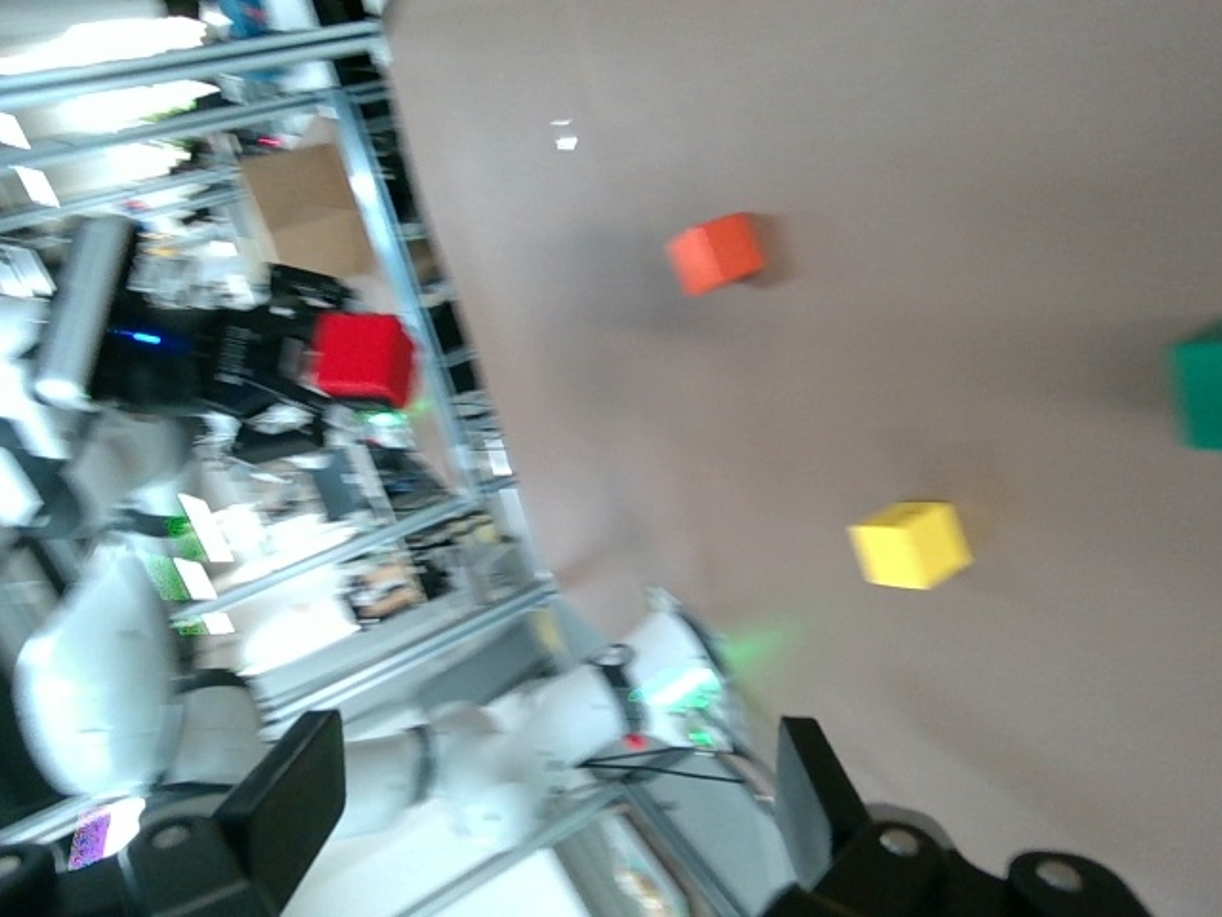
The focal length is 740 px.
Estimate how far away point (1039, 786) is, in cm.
56.5
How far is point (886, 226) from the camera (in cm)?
48.8
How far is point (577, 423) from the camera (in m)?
1.16
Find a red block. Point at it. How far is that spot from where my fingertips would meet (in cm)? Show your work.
Where the fingertips would meet: at (567, 730), depth ≈ 16.4 cm
Red block: at (718, 253), depth ≈ 60.5 cm
Forward = object depth - fingertip depth = 60.5 - 16.4 = 44.1 cm
Right of the fingertips ≈ 9.5 cm
Down from the fingertips ≈ -23.1 cm
Total distance = √(forward² + right² + down²) = √(44.1² + 9.5² + (-23.1)²) = 50.7 cm
